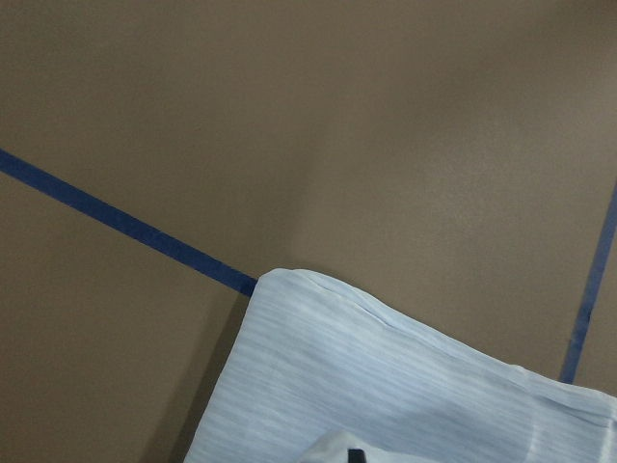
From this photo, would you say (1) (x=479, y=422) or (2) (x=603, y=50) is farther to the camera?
(2) (x=603, y=50)

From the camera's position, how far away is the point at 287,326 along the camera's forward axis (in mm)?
237

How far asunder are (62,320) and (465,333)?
0.708ft

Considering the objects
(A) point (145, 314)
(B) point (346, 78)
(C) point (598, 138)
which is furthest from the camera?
(C) point (598, 138)

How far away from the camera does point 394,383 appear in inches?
9.62

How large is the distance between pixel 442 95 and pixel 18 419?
0.290 m

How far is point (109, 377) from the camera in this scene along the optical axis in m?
0.218

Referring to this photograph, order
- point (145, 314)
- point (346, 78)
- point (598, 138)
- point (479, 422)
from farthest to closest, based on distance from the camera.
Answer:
1. point (598, 138)
2. point (346, 78)
3. point (479, 422)
4. point (145, 314)

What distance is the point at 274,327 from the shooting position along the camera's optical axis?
0.235 metres

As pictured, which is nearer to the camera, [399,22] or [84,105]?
[84,105]

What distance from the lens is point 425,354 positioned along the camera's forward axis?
252mm

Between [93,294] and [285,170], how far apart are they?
120 millimetres

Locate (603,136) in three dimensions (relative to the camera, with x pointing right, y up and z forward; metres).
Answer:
(0.201, 0.067, 0.305)

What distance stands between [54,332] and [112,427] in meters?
0.054

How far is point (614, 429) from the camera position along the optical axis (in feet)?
0.879

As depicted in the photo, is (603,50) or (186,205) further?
(603,50)

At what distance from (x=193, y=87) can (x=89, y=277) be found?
0.117m

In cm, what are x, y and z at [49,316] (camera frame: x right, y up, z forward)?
(-12.6, -4.0, 21.7)

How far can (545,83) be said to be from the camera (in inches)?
11.90

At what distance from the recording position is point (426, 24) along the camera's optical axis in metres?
0.292

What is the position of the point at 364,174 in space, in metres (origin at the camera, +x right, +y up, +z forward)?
(0.033, 0.036, 0.265)

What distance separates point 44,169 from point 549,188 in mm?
298

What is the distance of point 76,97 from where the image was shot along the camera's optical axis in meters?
0.237
